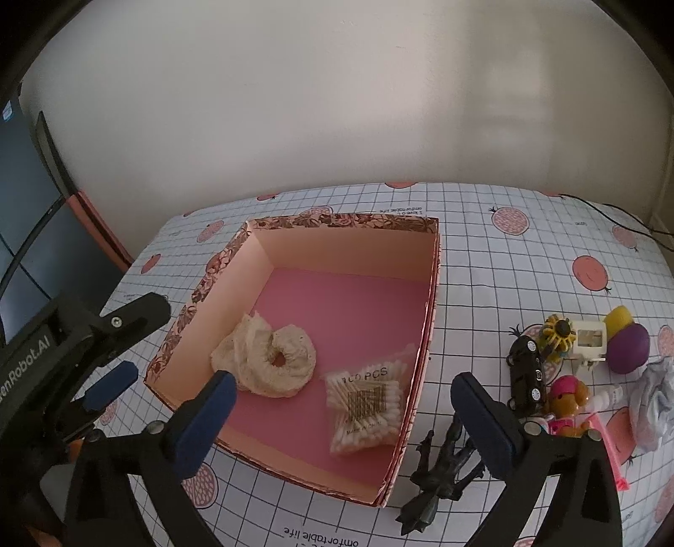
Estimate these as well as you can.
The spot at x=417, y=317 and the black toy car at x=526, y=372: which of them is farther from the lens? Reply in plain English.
Comparing how far the spot at x=417, y=317 and the black toy car at x=526, y=372 are from the camera, the farther is the spot at x=417, y=317.
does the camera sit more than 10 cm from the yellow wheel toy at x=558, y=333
yes
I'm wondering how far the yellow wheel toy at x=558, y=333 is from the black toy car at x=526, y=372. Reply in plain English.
The direct distance between the black toy car at x=526, y=372 and the yellow wheel toy at x=558, y=333 works out to 5.3 cm.
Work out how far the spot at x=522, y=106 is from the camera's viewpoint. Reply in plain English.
The spot at x=522, y=106 appears at a camera distance of 30.1 cm.
